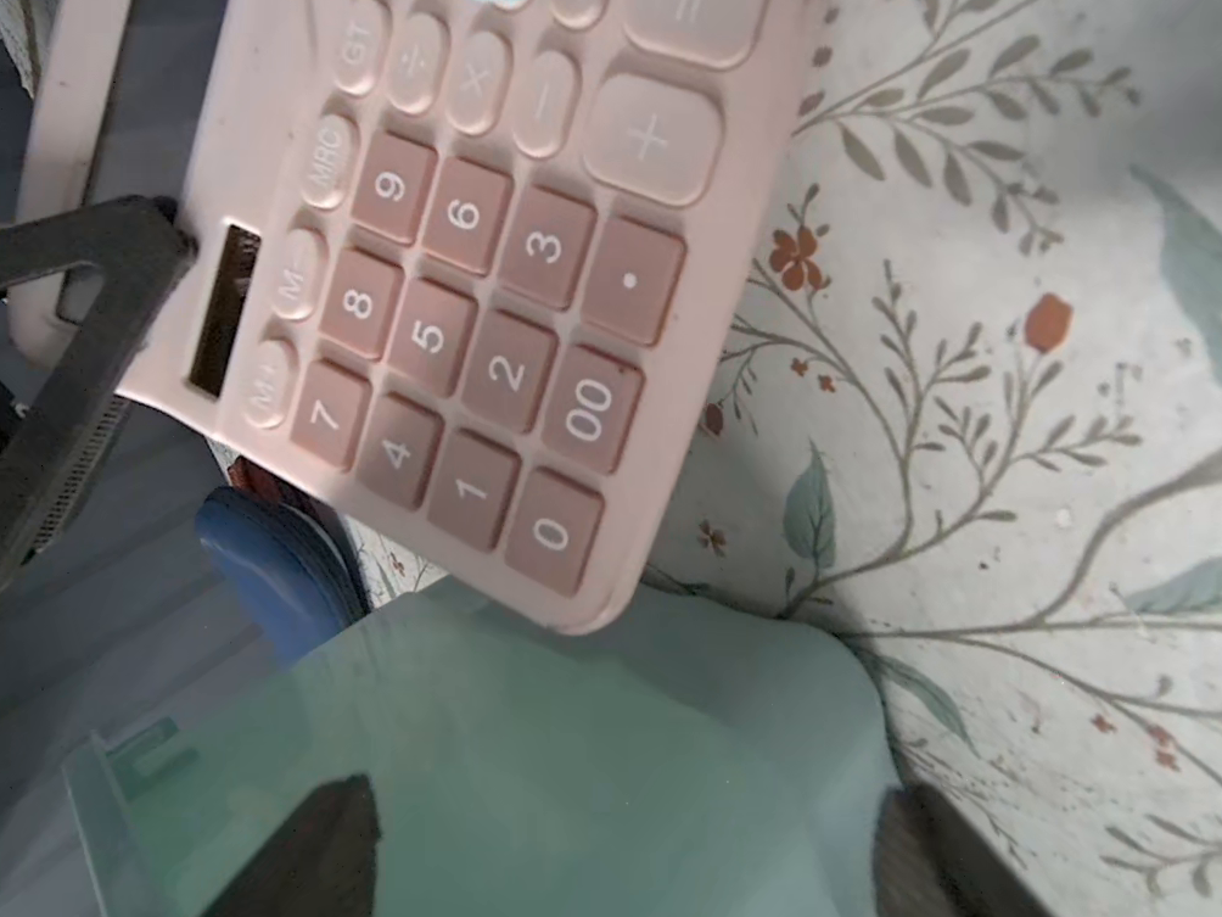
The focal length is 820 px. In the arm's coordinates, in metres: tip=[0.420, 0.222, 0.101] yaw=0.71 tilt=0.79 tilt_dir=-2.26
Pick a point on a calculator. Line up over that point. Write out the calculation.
Calculator: pixel (469, 183)
Spot straight below the gripper: (992, 451)
Gap right in the image ~ -0.087 m
Gap up in the image ~ 0.037 m
Image right, in the arm's axes = (cos(yaw), sin(yaw)) = (cos(0.71), sin(0.71)) = (0.758, 0.652)
Image up, in the arm's axes = (-sin(yaw), cos(yaw)) = (-0.652, 0.758)
Move = gap right * image right + gap up * image up = -0.087 * (0.758, 0.652) + 0.037 * (-0.652, 0.758) = (-0.090, -0.029) m
Goal = tip + move = (0.420, 0.222) + (-0.090, -0.029) = (0.330, 0.193) m
Length of the move = sqrt((-0.090)**2 + (-0.029)**2) = 0.095 m
Lined up before moving (within 0.02 m)? 0.095 >= 0.02, so no
